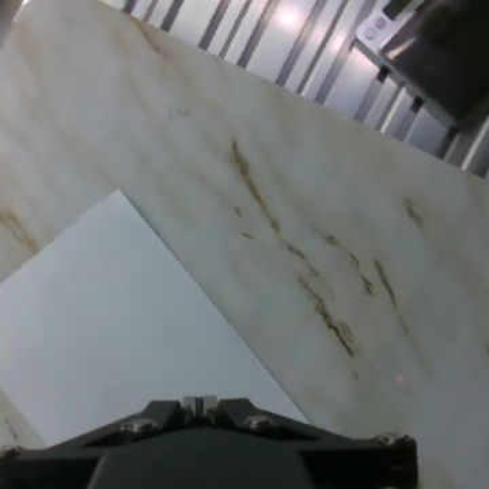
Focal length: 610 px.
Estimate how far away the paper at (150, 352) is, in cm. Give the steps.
True span ≈ 20.6 cm
Edges: (44, 439), (211, 304)
Apparent span = √((211 - 44)² + (439 - 304)²) = 215 px
Distance from the camera = focal length × true span / apparent span = 610 × 20.6 / 215 = 58.4 cm
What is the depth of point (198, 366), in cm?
57.5
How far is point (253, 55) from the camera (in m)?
0.565
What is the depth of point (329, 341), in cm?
56.5
